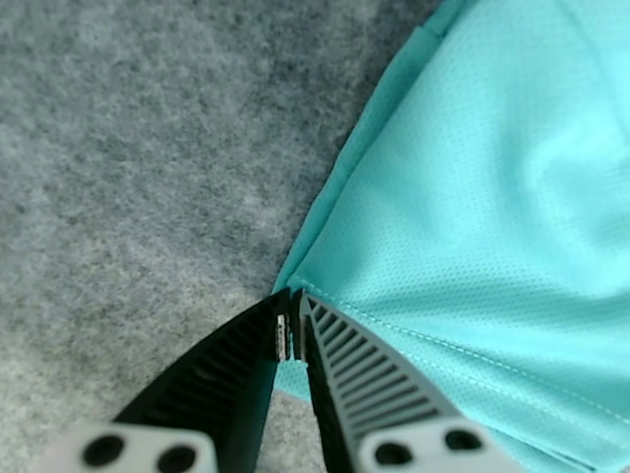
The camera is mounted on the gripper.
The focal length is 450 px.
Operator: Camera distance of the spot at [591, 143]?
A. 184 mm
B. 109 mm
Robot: B. 109 mm
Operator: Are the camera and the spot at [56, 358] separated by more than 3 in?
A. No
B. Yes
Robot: B. Yes
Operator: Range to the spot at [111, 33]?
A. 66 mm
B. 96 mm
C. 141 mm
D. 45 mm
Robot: B. 96 mm
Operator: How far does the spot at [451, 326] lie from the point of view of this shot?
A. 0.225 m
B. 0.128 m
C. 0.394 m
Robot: B. 0.128 m
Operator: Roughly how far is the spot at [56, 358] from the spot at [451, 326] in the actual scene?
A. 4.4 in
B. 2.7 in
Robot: A. 4.4 in
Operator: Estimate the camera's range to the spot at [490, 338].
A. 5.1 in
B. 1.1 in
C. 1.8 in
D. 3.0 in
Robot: A. 5.1 in
